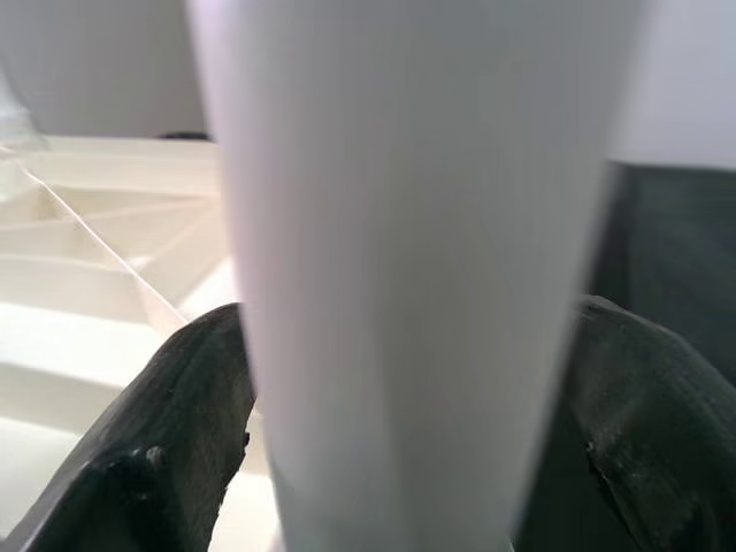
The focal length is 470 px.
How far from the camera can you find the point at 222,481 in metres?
0.07

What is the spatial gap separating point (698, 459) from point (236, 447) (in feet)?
0.21

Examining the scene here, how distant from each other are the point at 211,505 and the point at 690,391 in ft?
0.23

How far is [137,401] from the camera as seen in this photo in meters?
0.06

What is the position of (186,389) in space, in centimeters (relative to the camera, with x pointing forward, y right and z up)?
(6.6, -2.5, -1.7)

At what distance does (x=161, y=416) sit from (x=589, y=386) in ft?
0.21

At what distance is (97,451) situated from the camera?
58 millimetres

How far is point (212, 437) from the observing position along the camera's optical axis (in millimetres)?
69

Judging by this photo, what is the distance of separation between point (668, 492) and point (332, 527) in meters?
0.05

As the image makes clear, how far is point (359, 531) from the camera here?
0.07 m

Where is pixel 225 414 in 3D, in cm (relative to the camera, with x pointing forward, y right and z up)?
(7.3, -2.2, -2.3)

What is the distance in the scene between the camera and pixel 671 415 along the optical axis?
0.06m

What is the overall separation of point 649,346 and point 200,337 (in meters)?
0.07

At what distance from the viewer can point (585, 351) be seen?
0.08 m

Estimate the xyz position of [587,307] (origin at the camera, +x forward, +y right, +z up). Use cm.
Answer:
(8.4, 4.0, -0.7)

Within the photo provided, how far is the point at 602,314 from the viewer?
8.1cm

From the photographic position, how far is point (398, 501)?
0.07 m
